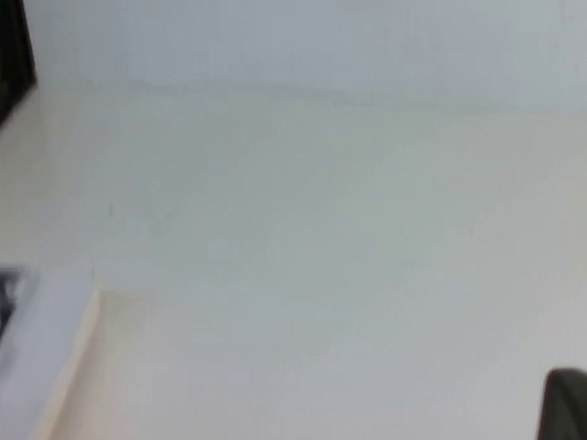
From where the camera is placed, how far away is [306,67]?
583 mm

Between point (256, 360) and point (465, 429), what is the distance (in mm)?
99

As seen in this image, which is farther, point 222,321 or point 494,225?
point 494,225

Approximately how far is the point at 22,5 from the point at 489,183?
0.355 meters

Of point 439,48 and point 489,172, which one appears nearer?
point 489,172

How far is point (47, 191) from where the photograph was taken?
0.482 metres

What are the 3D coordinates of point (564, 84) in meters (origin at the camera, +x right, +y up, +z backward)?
(0.198, 0.099, -0.577)

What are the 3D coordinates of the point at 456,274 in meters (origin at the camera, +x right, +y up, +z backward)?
(0.088, -0.029, -0.426)

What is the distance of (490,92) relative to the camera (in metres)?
0.584

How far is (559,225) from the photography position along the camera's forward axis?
0.466m

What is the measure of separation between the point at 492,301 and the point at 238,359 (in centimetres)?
13.7

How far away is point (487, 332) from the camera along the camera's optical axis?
39.0 centimetres

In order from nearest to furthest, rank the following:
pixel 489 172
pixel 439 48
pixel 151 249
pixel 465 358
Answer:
pixel 465 358 → pixel 151 249 → pixel 489 172 → pixel 439 48

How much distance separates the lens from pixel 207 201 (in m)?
0.477

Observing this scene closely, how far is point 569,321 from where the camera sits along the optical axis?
1.306 ft

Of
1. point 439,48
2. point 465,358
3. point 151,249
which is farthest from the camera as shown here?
point 439,48

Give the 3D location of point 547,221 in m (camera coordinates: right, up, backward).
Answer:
(0.151, -0.001, -0.469)

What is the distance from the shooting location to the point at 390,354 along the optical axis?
1.232 ft

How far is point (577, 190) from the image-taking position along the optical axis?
0.497 m

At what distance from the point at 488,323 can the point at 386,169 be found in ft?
0.490

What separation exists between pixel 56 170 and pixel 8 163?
33mm

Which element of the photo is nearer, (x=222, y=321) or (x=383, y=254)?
(x=222, y=321)

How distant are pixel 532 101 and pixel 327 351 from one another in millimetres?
305
